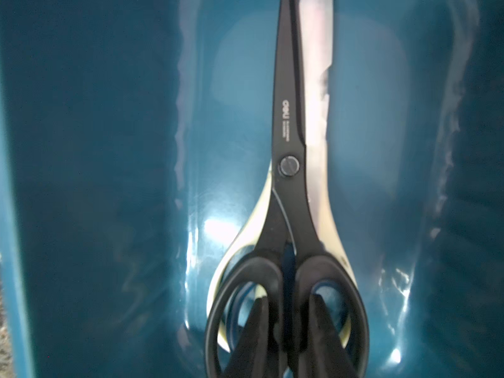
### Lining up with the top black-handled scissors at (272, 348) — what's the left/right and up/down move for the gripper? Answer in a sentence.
In the plane normal to the approach direction, the tool must move to align with the top black-handled scissors at (272, 348) by 0.4 cm left and 0.1 cm down.

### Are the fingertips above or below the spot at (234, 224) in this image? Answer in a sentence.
In the image, the fingertips are below the spot at (234, 224).

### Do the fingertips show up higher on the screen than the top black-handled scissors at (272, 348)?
Yes.

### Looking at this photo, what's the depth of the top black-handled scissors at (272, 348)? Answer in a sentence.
The top black-handled scissors at (272, 348) sit 8.3 cm from the camera.

